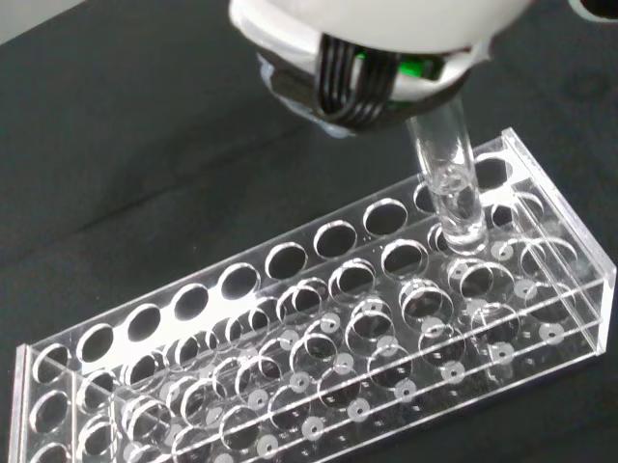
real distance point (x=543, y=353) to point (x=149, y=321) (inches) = 7
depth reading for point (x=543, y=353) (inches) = 11
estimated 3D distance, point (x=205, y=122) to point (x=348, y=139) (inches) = 5
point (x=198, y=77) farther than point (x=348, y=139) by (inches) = 4
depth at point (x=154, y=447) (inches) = 11
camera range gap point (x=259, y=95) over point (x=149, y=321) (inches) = 6
